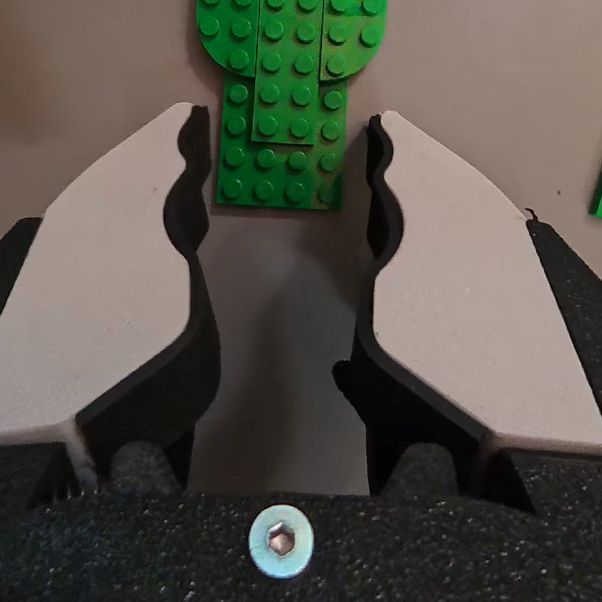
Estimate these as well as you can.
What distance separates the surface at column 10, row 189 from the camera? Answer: Approximately 5.5 inches.
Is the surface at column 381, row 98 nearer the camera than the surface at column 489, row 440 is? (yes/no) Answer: no
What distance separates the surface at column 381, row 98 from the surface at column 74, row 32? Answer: About 3.3 inches, straight-line.
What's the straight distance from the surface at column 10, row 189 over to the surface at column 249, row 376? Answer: They're about 3.1 inches apart.
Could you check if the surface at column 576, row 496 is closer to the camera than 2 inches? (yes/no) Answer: no
